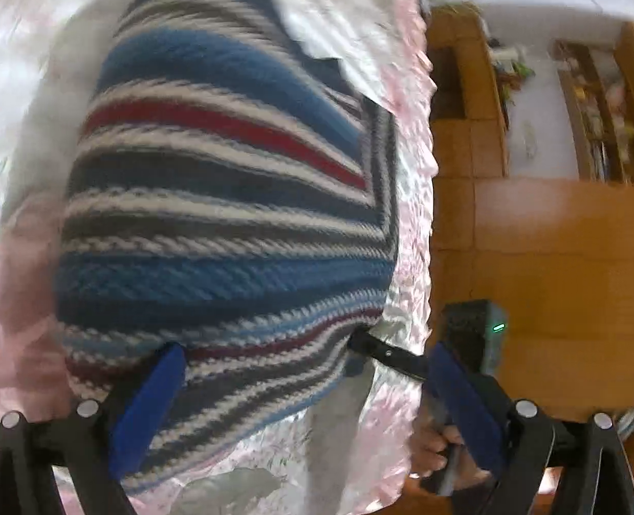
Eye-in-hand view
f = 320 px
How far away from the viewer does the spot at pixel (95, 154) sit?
It's roughly 9.1 cm from the lens.

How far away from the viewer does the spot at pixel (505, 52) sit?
It's roughly 130.6 cm from the lens.

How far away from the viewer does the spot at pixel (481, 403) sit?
It's roughly 7.6 cm from the lens.

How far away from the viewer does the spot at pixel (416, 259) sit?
It's roughly 56.0 cm from the lens.

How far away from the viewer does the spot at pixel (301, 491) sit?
It's roughly 26.0 cm from the lens.

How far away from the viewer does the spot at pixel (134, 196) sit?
It's roughly 9.5 cm from the lens.

